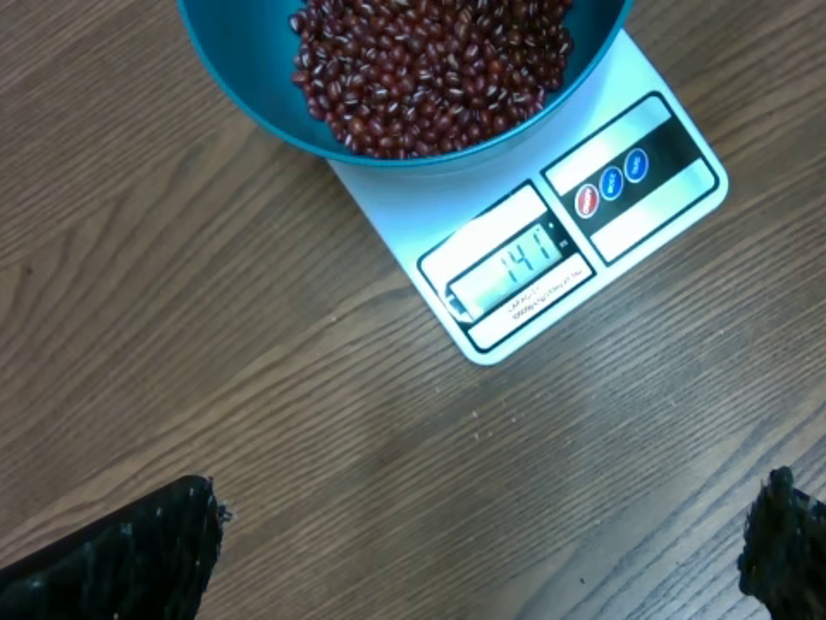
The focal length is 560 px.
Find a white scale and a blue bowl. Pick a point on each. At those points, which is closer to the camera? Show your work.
White scale: pixel (515, 231), depth: about 26.6 cm
Blue bowl: pixel (243, 37), depth: about 22.4 cm
Compare the depths: 22.4 < 26.6
Closer: blue bowl
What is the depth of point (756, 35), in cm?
28.4
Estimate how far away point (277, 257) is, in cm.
29.4
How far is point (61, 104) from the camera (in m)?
0.308
